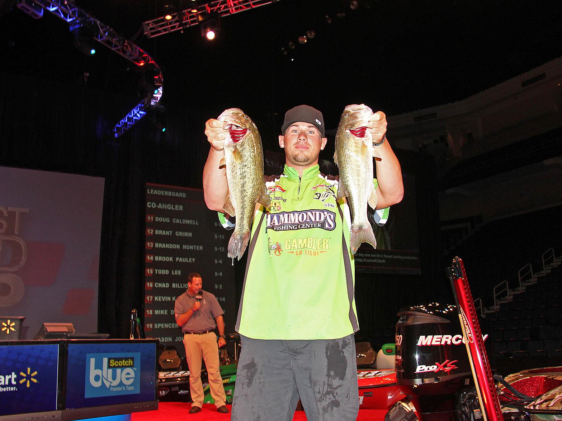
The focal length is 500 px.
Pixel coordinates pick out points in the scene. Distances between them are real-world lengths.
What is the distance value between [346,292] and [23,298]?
745cm

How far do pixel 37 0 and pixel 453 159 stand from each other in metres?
16.2

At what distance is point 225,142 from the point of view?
1.97 meters

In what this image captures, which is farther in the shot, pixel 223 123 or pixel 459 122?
pixel 459 122

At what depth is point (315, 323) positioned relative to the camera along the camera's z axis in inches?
77.3

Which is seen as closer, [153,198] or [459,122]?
[153,198]

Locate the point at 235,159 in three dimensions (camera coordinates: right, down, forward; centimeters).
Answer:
(-18, -20, 198)

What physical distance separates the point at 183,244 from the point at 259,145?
25.7ft

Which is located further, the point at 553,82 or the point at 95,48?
the point at 553,82

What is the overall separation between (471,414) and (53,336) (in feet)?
11.2

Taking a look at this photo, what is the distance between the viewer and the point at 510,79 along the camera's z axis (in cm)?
1811

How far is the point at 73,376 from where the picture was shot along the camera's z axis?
404 cm

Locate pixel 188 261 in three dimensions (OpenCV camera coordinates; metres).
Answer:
(-1.79, 0.99, 9.61)

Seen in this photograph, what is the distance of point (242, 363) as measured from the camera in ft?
6.63

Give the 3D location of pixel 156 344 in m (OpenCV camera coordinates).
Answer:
(-1.18, 1.27, 4.73)

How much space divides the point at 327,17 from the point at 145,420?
746 cm

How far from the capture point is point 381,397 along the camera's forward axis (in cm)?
553

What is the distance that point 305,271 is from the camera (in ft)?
6.65

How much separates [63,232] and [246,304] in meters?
7.39

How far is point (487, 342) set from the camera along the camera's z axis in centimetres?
333

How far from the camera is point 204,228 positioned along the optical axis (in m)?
9.93

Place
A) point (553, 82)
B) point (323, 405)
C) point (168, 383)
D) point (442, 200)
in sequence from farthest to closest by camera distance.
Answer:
point (442, 200), point (553, 82), point (168, 383), point (323, 405)

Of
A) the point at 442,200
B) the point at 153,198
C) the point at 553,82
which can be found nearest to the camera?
the point at 153,198
